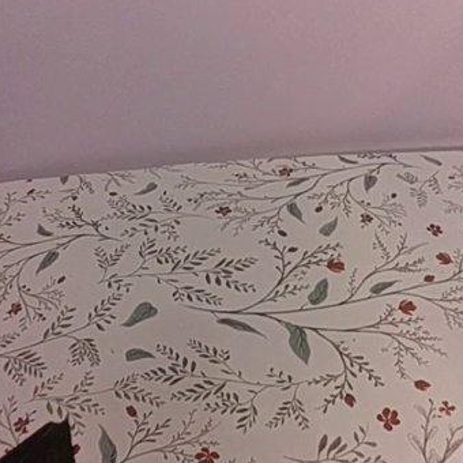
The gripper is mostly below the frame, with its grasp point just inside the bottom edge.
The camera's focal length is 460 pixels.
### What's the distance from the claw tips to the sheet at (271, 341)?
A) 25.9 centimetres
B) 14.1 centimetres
A)

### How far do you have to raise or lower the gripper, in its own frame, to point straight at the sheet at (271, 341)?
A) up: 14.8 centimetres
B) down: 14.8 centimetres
B)

